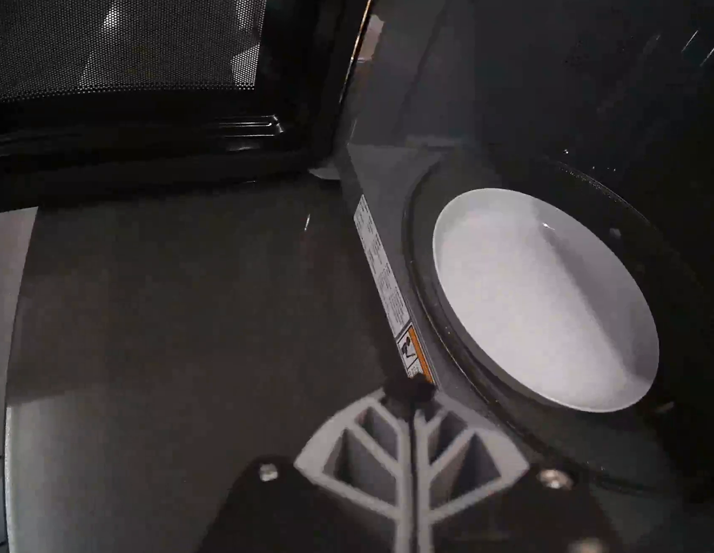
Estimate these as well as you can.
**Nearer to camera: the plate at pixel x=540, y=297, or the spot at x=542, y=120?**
plate at pixel x=540, y=297

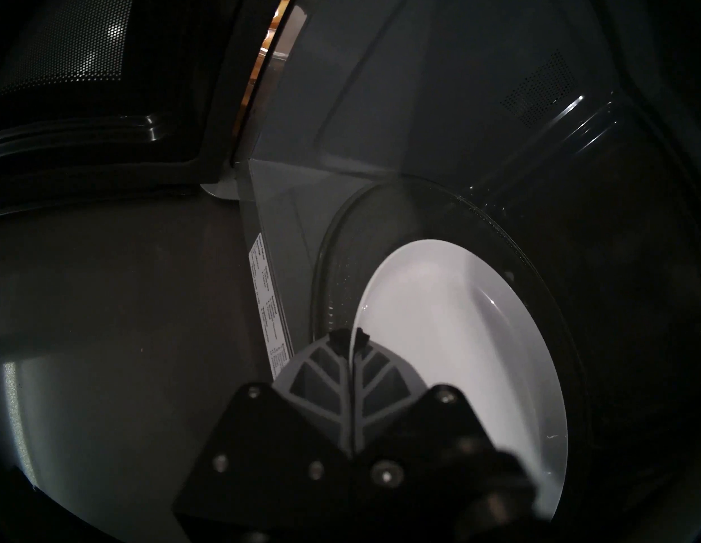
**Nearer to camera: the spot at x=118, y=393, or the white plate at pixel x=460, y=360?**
spot at x=118, y=393

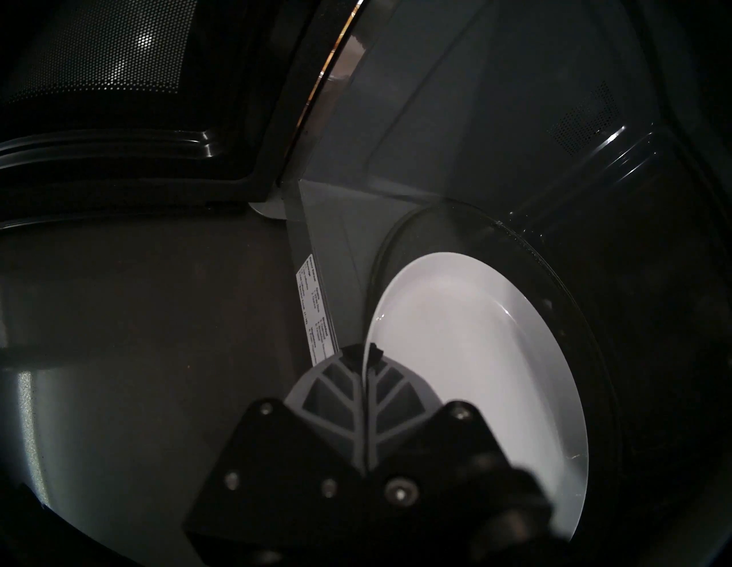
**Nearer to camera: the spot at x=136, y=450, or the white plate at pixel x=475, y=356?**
spot at x=136, y=450

